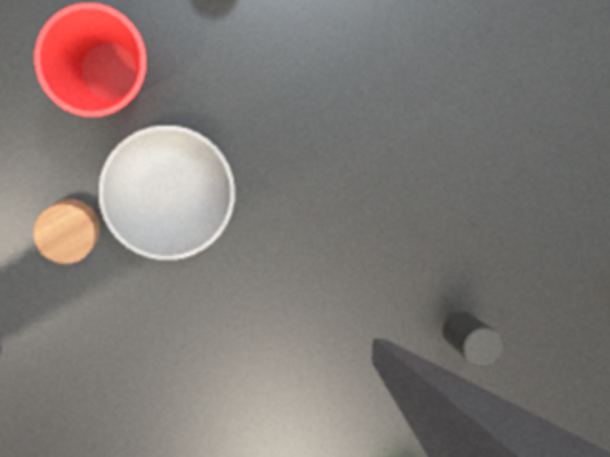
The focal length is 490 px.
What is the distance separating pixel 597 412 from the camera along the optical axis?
0.550 meters

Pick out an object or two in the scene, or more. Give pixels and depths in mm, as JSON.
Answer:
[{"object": "cylinder", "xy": [65, 232], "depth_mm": 369}, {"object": "bowl", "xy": [167, 192], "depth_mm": 401}, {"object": "cup", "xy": [90, 60], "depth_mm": 361}]

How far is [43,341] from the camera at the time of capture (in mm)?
407

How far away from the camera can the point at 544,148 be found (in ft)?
1.561

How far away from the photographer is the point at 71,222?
36.9 cm

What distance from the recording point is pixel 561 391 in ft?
1.759

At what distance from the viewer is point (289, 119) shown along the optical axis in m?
0.416
